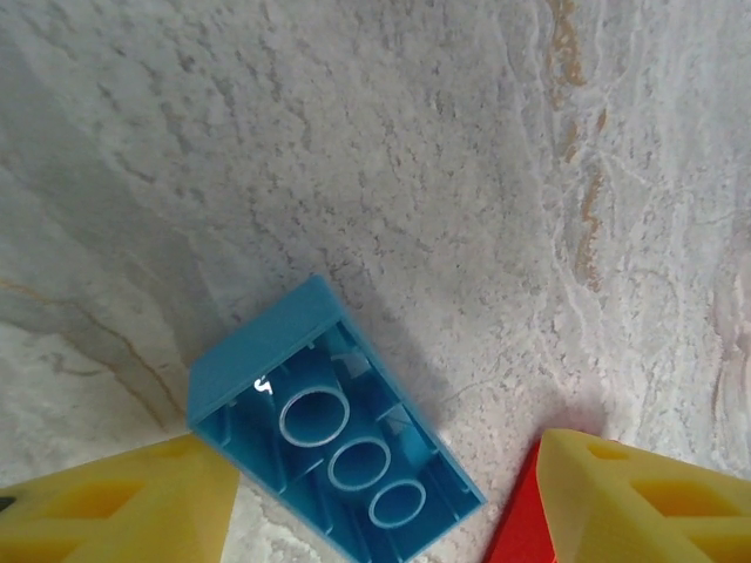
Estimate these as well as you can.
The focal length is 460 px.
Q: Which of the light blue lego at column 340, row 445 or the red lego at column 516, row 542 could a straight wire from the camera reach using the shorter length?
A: the light blue lego
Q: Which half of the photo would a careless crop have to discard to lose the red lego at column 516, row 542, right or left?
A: right
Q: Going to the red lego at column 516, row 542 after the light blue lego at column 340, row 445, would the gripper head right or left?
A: right
